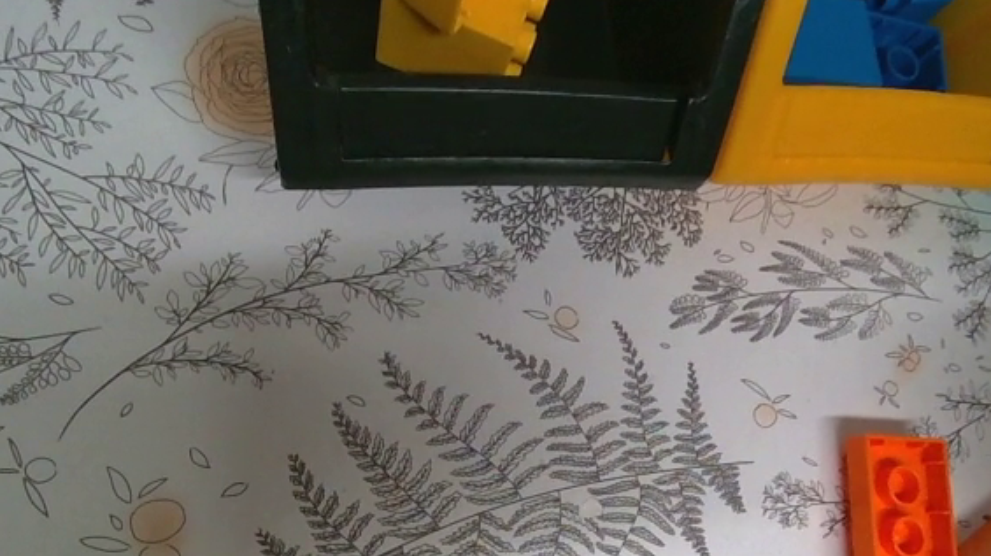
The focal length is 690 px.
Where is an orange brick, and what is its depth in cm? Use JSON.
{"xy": [900, 528], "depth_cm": 22.1}
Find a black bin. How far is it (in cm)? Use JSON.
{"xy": [481, 142], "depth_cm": 17.8}
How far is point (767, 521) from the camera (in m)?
0.216
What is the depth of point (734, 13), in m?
0.169
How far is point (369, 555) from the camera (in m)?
0.184
